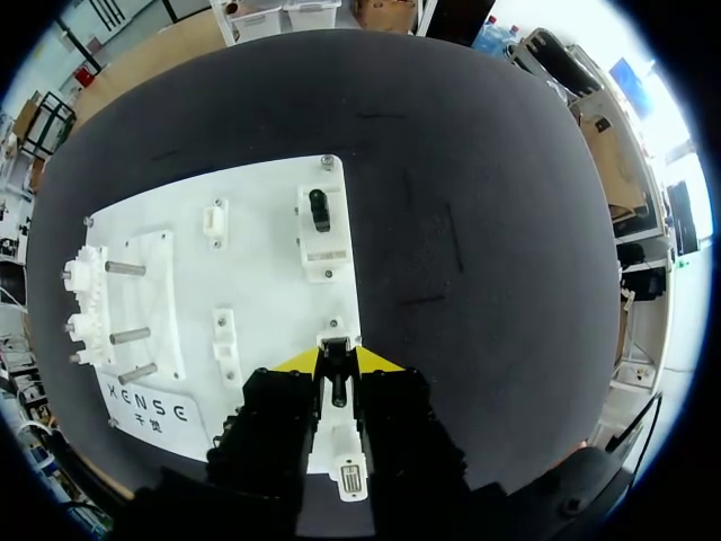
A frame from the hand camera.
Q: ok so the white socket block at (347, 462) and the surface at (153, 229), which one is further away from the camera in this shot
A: the surface at (153, 229)
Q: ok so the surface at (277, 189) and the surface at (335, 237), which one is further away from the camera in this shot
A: the surface at (277, 189)
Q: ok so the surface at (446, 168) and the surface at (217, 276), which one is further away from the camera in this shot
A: the surface at (446, 168)
